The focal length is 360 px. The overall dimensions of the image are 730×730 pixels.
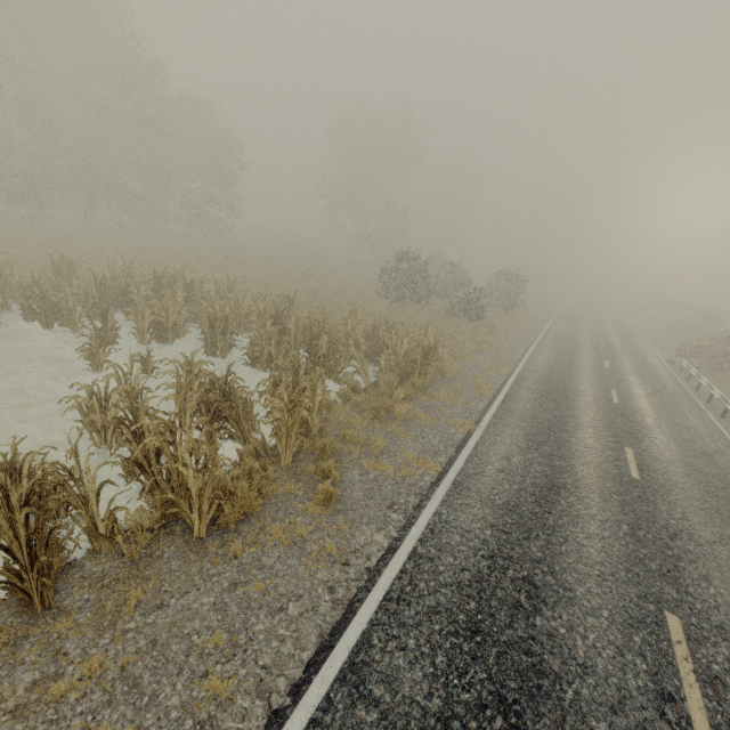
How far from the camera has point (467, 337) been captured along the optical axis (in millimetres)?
17797

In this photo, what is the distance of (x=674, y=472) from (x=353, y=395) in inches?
340

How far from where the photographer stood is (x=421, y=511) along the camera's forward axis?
6492 millimetres

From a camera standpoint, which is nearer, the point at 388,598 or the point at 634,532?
the point at 388,598

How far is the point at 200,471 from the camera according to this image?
5.21m

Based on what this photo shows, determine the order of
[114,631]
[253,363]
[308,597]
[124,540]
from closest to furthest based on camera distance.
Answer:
[114,631] < [308,597] < [124,540] < [253,363]

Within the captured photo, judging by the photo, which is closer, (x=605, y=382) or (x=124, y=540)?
(x=124, y=540)

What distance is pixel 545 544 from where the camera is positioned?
20.1 feet

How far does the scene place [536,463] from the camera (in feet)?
28.1

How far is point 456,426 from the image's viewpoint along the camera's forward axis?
9875mm

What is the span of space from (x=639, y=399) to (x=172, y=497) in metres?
16.6

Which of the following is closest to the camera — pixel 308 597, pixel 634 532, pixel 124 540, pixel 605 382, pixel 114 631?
pixel 114 631

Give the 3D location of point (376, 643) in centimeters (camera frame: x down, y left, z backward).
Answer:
(324, -14, -425)

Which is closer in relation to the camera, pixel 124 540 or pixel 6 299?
pixel 124 540

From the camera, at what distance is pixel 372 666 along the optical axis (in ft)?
13.2

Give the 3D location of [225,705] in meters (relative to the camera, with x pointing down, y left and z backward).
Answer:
(3.37, 1.38, -3.61)

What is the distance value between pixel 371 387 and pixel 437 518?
5.71m

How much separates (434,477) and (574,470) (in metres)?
3.56

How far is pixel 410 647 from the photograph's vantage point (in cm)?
426

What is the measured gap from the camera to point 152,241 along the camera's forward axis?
2903cm

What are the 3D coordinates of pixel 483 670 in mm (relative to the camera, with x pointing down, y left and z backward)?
(3461, -1339, -4141)

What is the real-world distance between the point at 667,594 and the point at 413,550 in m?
3.95
